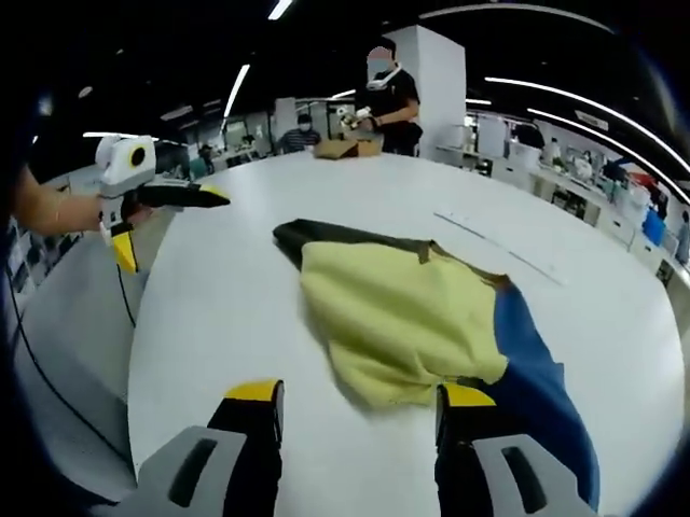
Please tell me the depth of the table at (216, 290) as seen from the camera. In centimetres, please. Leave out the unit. 26.8
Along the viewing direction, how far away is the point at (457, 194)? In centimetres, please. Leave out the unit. 54.2
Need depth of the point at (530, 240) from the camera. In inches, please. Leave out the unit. 13.3
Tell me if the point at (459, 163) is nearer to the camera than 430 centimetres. yes
